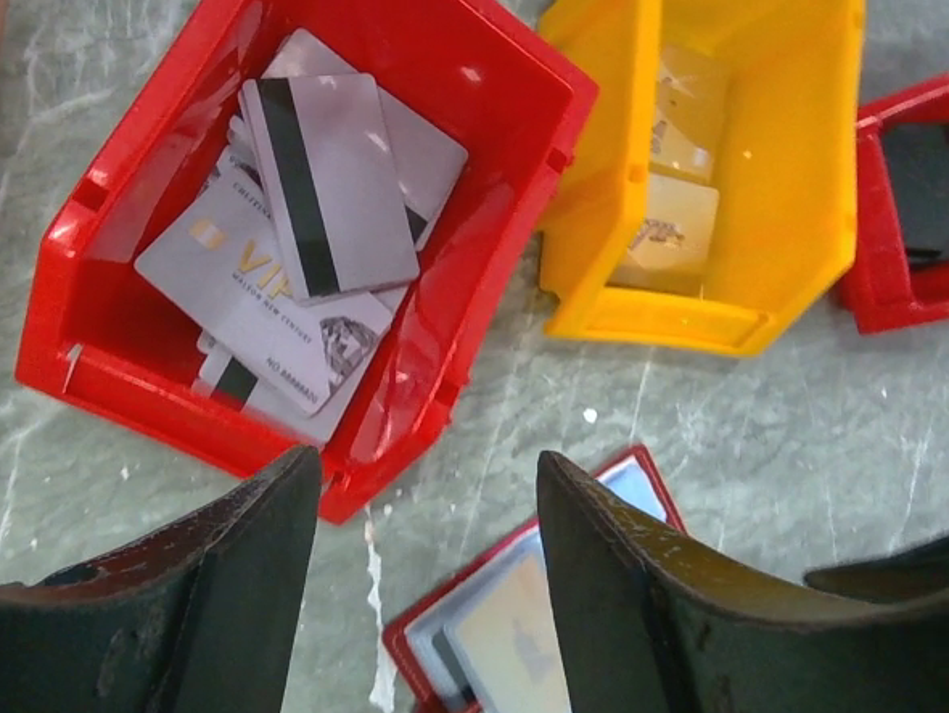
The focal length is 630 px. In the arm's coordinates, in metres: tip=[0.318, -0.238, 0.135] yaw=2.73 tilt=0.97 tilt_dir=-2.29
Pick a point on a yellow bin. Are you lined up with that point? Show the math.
Yellow bin: pixel (790, 49)
Going straight down, the gripper lands at: (329, 439)
Error right in the picture ≈ 0.206 m
Error up in the picture ≈ 0.180 m
Picture right, in the arm's axes = (cos(yaw), sin(yaw)) = (cos(2.73), sin(2.73)) = (-0.916, 0.400)
Picture up, in the arm's axes = (-sin(yaw), cos(yaw)) = (-0.400, -0.916)
Move = error right * picture right + error up * picture up = 0.206 * (-0.916, 0.400) + 0.180 * (-0.400, -0.916) = (-0.261, -0.082) m
Target = tip + move = (0.318, -0.238) + (-0.261, -0.082) = (0.057, -0.320) m
Distance to move = sqrt((-0.261)^2 + (-0.082)^2) = 0.274 m
Lined up (within 0.02 m)? 0.274 >= 0.02, so no
